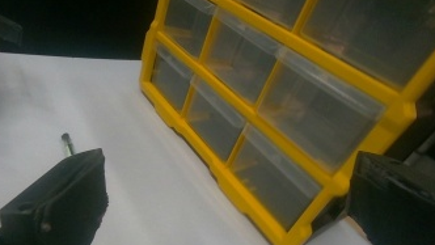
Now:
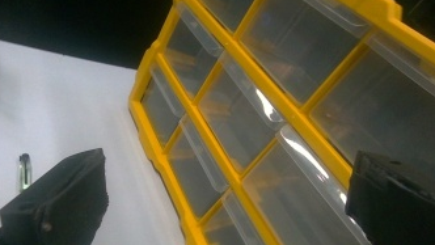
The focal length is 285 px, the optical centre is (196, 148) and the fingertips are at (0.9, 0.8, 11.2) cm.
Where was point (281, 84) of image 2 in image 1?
[269, 16]
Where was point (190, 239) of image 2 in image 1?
[222, 179]
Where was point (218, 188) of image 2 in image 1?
[237, 124]
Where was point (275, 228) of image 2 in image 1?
[294, 138]
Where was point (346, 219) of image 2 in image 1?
[351, 102]
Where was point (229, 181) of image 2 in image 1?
[246, 115]
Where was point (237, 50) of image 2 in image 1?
[228, 2]
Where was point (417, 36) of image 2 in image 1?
out of view
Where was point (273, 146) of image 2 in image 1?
[277, 67]
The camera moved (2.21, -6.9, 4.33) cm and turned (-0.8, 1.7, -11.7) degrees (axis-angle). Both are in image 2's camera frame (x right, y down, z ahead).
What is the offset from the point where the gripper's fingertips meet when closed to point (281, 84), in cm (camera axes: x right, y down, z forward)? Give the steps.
In image 1: (269, 16)
Lens distortion: small
Without the rotation = (269, 16) rotated by (0.8, -1.7, 11.7) degrees = (286, 29)
Disparity in y = 29 - 84 = -55 px
Pixels from centre = 29 - 148 = -119 px
Depth = (focal length * move down - pixels from centre * move ahead) / disparity = (285 * (-6.9) - (-119) * 4.33) / (-55) = (-1966.5 - (-515.27)) / (-55) = -1451.23 / (-55) = 26.4 cm
Right of the camera = (x - centre x) * depth / focal length = (281 - 196) * 26.4 / 285 = 7.9 cm
Down from the camera = (y - centre y) * depth / focal length = (84 - 148) * 26.4 / 285 = -5.9 cm
From the fingertips = (right, down, depth) - fingertips = (7.9, -5.9, 26.4) - (0.9, 0.8, 11.2) = (7.0, -6.7, 15.2) cm
If I closed now, would that point be between the fingertips? no
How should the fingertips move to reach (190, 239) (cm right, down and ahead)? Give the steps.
In image 1: (222, 179)
Lens distortion: small
Without the rotation = (222, 179) rotated by (0.8, -1.7, 11.7) degrees = (207, 179)
Disparity in y = 179 - 239 = -60 px
Pixels from centre = 179 - 148 = 31 px
Depth = (focal length * move down - pixels from centre * move ahead) / disparity = (285 * (-6.9) - 31 * 4.33) / (-60) = (-1966.5 - 134.23) / (-60) = -2100.73 / (-60) = 35.0 cm
Right of the camera = (x - centre x) * depth / focal length = (190 - 196) * 35.0 / 285 = -0.7 cm
Down from the camera = (y - centre y) * depth / focal length = (239 - 148) * 35.0 / 285 = 11.2 cm
From the fingertips = (right, down, depth) - fingertips = (-0.7, 11.2, 35.0) - (0.9, 0.8, 11.2) = (-1.6, 10.4, 23.8) cm
If I closed now, would that point be between the fingertips? no
